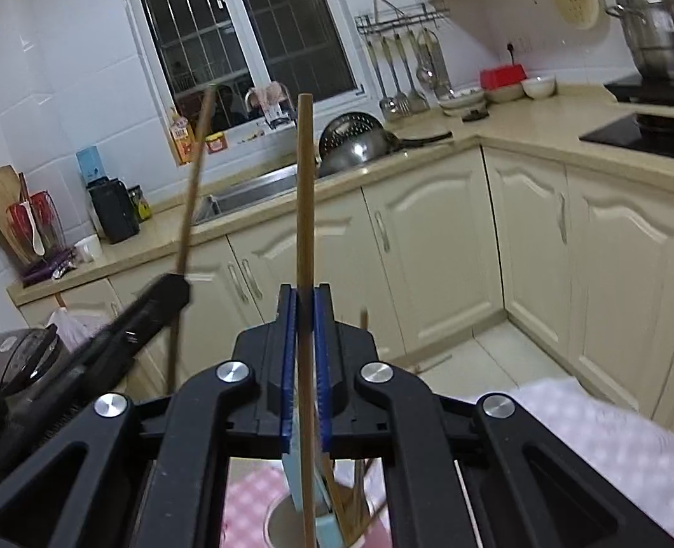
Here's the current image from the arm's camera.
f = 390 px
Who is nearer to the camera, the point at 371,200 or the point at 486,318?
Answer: the point at 371,200
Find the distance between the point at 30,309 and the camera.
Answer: 1.10m
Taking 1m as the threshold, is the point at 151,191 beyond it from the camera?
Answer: yes
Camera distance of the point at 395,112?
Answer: 1.63m
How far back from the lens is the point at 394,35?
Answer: 1.50m
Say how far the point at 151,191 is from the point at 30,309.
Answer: 0.75m
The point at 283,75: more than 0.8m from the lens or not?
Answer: yes
